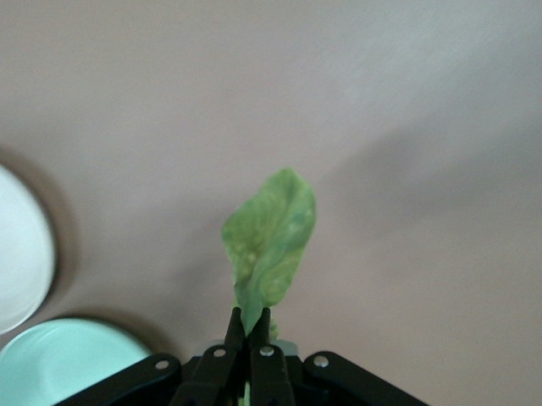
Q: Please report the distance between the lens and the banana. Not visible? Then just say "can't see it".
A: can't see it
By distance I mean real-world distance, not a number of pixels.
Q: Tell me how far it is between the spot at <377, 148> and the spot at <397, 331>.
A: Roughly 183 millimeters in a straight line.
